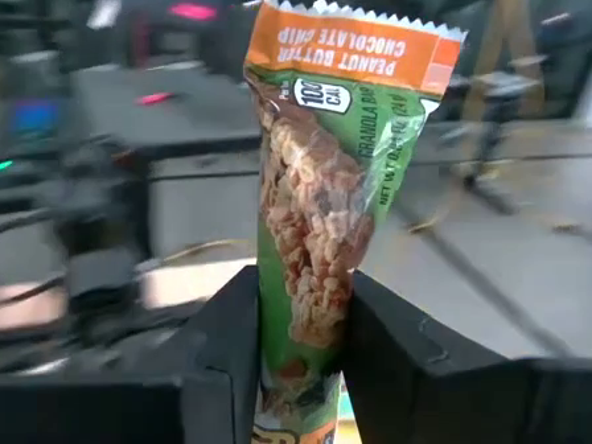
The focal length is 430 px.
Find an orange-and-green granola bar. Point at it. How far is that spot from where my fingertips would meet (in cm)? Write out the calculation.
Where the fingertips would meet: pixel (296, 280), depth ~ 10.9 cm
Orange-and-green granola bar: pixel (321, 206), depth ~ 8.5 cm
Ahead = object depth - fingertip depth = 8.5 - 10.9 = -2.4 cm
Right of the fingertips ~ 0.3 cm
Down from the fingertips ~ -1.8 cm
Straight-line distance = sqrt(ahead**2 + right**2 + down**2) = sqrt((-2.4)**2 + 0.3**2 + (-1.8)**2) = 3.0 cm
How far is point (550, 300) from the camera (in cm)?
200.5
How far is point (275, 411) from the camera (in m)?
0.093
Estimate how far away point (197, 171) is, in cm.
297.0
